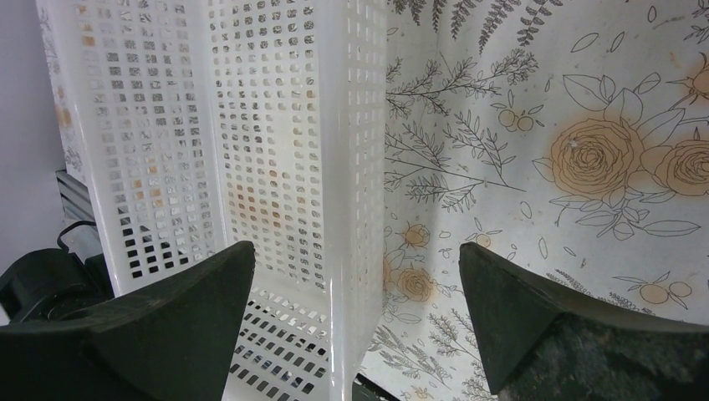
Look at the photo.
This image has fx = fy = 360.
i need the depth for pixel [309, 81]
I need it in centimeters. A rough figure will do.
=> Around 28cm.
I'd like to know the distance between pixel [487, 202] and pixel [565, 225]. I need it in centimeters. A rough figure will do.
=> Around 4cm.
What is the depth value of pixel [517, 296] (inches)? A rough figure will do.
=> Around 4in.
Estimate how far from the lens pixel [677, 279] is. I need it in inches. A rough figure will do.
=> Around 7in.
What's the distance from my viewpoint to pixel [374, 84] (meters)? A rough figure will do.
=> Around 0.22m.
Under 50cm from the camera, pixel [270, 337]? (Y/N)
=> Y.
